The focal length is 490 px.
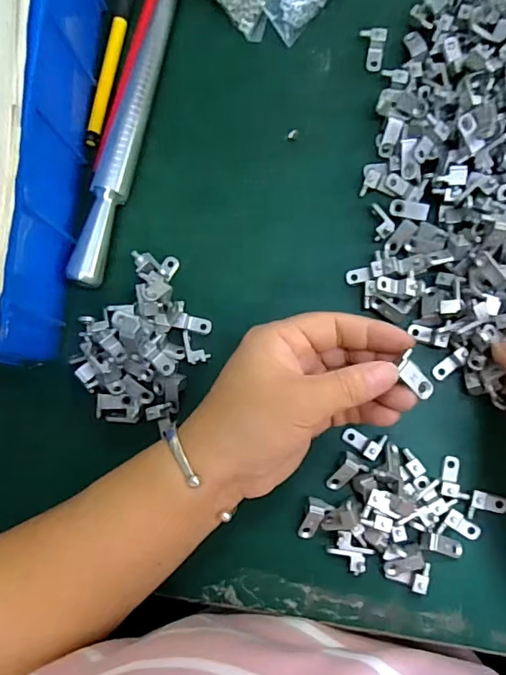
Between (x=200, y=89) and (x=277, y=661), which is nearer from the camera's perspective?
(x=277, y=661)

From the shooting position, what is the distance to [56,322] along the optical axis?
32.4 cm

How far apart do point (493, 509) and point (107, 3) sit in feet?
1.348

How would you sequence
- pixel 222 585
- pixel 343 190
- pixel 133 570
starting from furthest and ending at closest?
pixel 343 190, pixel 222 585, pixel 133 570

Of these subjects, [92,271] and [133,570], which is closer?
[133,570]

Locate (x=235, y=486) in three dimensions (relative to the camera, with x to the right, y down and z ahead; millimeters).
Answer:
(-9, 75, 241)

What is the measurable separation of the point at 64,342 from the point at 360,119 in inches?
9.50

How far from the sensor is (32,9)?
268 mm

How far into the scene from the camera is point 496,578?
274mm

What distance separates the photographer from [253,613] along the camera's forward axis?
28.5 cm

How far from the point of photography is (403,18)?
342 millimetres

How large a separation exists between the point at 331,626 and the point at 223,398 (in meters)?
0.161

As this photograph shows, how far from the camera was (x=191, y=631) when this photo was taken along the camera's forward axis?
23.4cm

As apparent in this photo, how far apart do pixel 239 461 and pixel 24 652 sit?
123 millimetres

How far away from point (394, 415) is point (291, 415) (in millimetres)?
62

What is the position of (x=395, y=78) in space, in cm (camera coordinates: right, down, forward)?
(9.1, -16.3, 32.7)

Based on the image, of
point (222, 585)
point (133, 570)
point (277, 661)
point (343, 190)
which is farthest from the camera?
point (343, 190)

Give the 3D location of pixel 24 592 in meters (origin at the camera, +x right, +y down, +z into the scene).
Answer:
(-0.102, 0.115, 0.215)

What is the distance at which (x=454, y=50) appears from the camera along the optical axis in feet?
1.033

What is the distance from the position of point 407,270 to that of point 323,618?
21.5 cm

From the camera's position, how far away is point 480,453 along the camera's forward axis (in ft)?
0.948

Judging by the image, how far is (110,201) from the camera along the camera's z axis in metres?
0.327

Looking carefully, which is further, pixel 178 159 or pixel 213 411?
pixel 178 159
